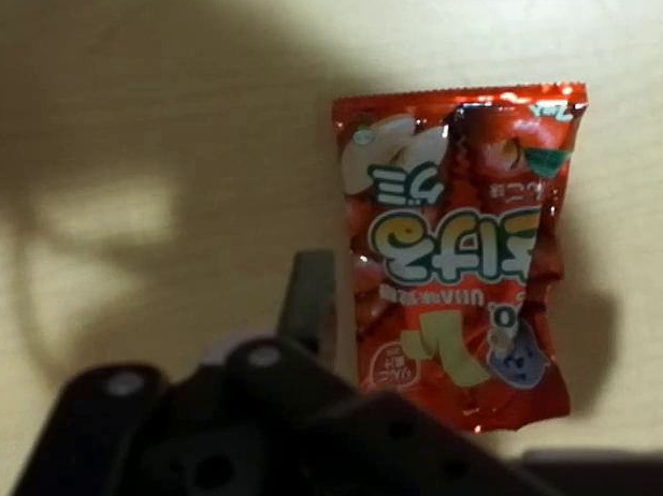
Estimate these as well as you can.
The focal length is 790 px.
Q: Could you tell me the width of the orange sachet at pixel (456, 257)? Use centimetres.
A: 9.0 centimetres
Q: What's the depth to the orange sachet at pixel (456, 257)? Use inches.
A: 13.0 inches
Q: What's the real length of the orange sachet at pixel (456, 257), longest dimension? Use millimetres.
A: 151 millimetres
